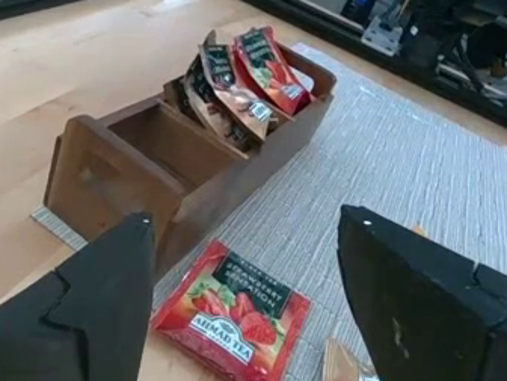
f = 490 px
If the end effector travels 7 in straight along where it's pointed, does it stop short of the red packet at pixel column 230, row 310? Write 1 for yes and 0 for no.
0
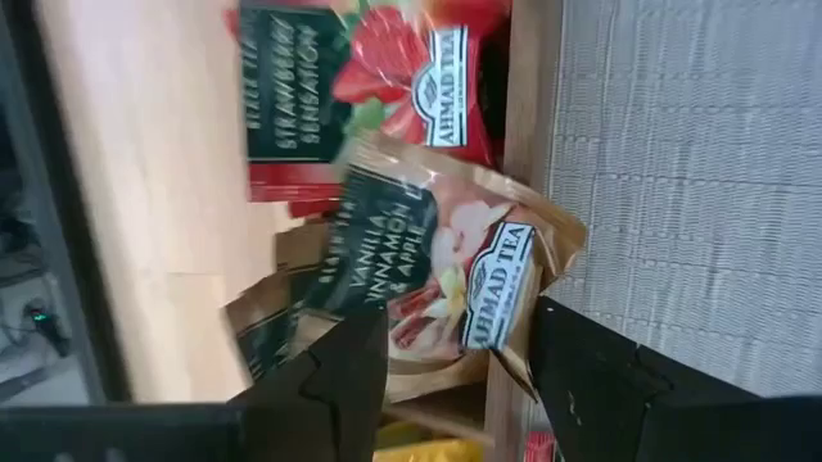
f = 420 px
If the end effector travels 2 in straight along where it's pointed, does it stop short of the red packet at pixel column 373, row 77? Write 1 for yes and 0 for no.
0
